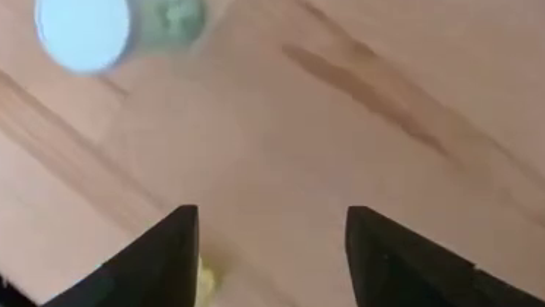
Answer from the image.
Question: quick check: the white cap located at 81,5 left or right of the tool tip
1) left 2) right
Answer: 1)

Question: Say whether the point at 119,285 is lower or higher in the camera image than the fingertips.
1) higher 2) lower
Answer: 2)

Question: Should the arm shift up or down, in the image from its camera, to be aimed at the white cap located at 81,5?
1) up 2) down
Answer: 1)

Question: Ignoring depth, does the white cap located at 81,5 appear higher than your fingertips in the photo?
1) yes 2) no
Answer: 1)

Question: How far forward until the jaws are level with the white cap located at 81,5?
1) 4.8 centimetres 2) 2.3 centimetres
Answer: 2)

